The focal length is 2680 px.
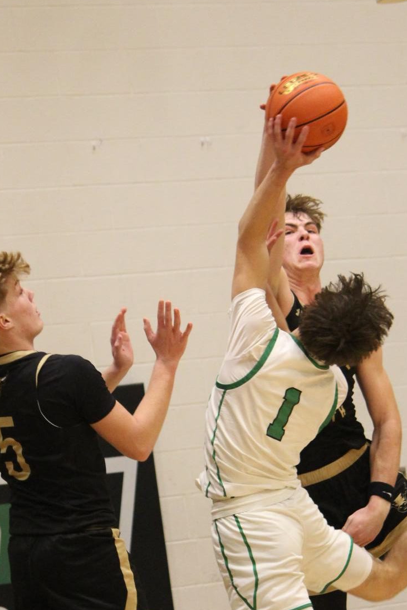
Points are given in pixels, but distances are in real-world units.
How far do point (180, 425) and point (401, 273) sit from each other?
1712 mm

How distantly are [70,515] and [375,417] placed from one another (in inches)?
74.3

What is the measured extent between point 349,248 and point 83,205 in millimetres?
1619

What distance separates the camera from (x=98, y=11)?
14.0m

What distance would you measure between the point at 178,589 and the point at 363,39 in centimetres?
340

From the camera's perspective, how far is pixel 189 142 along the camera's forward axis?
1415 cm

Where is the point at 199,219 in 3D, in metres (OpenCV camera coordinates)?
(-0.02, -0.45, 14.07)

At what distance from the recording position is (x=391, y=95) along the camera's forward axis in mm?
14904

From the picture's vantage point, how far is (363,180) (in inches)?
578

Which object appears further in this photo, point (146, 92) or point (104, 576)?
point (146, 92)

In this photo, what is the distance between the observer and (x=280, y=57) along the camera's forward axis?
14.6m

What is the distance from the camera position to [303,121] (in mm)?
8701

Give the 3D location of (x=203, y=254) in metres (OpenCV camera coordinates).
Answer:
(0.00, -0.27, 14.04)

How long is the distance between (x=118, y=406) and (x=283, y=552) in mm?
710

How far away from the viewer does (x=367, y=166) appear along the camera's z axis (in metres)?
14.7

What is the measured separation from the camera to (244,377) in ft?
27.3

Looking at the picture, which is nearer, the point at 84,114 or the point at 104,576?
the point at 104,576

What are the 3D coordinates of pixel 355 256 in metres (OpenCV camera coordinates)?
(0.82, -0.26, 14.53)

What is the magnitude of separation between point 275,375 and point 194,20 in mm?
6319

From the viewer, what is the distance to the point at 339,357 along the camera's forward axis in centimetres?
810

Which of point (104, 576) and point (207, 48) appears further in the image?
point (207, 48)
